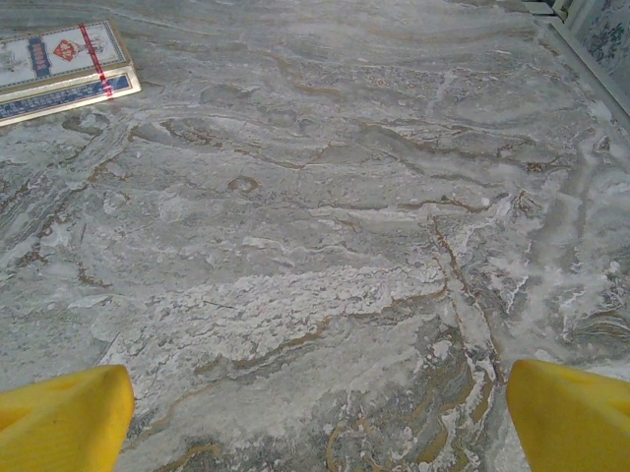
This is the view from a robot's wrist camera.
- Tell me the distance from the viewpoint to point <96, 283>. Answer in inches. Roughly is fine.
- About 6 inches.
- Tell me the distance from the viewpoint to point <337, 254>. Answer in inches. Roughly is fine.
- About 7 inches.
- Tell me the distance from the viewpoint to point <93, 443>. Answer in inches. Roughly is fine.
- About 3 inches.
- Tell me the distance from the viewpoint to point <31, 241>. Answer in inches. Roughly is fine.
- About 7 inches.
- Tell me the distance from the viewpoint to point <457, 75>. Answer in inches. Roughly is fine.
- About 10 inches.
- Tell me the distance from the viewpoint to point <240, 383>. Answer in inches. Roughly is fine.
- About 6 inches.
